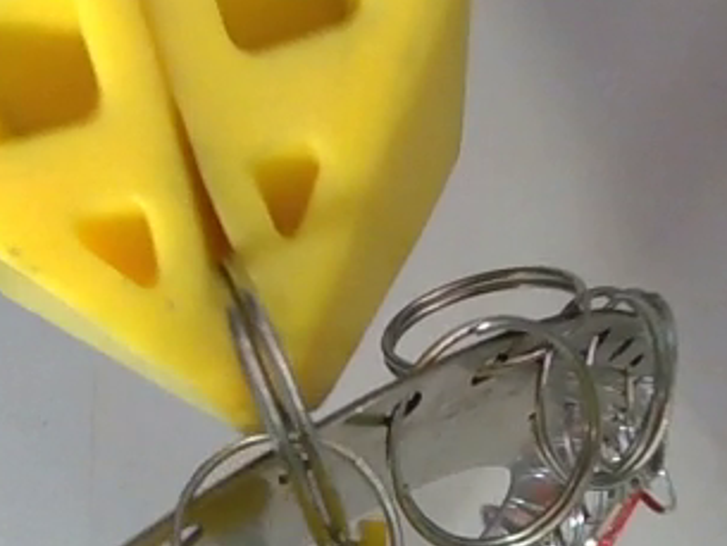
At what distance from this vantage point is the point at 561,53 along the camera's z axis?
1.331 feet

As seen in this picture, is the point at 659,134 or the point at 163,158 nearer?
the point at 163,158

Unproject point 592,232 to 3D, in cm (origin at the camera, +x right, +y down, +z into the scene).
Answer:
(8.5, -1.5, 35.1)

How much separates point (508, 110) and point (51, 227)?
1.108 ft

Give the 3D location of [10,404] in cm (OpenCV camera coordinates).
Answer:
(-11.5, 4.3, 30.1)

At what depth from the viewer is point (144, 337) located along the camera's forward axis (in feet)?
0.21

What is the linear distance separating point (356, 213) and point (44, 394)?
0.858ft

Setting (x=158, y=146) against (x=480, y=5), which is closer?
(x=158, y=146)

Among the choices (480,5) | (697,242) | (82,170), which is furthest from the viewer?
(480,5)

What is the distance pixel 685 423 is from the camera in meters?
0.31

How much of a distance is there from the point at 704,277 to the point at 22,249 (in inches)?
12.33

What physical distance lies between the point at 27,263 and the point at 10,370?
263 millimetres

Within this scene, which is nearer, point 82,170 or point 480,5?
point 82,170

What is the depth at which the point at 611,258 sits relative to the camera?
0.34m

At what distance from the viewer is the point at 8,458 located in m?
0.29

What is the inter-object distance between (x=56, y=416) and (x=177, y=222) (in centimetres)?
25.4

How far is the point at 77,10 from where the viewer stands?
6.6 centimetres

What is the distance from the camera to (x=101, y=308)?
0.06m

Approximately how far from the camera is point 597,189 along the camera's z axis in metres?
0.36

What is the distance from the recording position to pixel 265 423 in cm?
6.8

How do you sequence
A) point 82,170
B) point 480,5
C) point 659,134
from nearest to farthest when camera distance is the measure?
point 82,170, point 659,134, point 480,5

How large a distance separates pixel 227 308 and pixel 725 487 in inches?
10.55

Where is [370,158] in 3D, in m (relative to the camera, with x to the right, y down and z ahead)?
(0.000, -0.008, 0.067)
